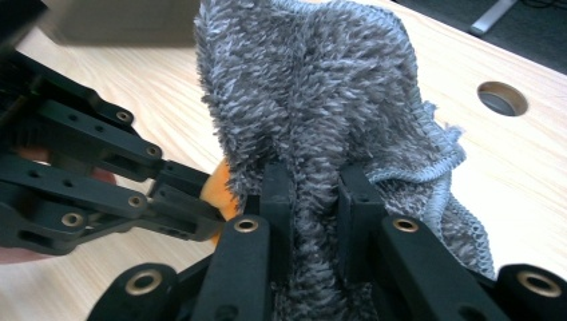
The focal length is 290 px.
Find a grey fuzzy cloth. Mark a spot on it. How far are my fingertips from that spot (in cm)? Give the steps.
Where the fingertips would meet: at (306, 177), depth ≈ 11.2 cm
Grey fuzzy cloth: at (308, 67), depth ≈ 9.0 cm
Forward = object depth − fingertip depth = 9.0 − 11.2 = -2.2 cm
Right of the fingertips ≈ -0.1 cm
Down from the fingertips ≈ -3.5 cm
Distance = √(forward² + right² + down²) = √((-2.2)² + (-0.1)² + (-3.5)²) = 4.1 cm
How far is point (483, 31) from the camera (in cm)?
134.9
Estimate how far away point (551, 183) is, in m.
0.25
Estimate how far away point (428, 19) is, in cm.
37.5
